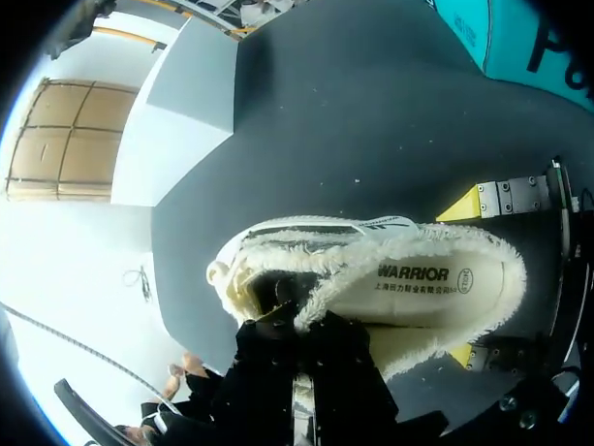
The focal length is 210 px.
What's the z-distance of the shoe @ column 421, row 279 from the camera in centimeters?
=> About 10.9 centimetres.
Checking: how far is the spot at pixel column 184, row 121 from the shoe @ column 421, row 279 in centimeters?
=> I get 28.8 centimetres.
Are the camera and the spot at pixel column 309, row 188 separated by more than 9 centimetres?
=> yes
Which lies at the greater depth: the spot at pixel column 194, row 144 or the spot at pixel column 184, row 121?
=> The spot at pixel column 194, row 144 lies farther out.
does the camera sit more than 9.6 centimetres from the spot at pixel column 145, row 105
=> yes
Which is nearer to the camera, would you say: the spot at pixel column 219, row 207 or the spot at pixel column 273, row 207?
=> Looks like the spot at pixel column 273, row 207.
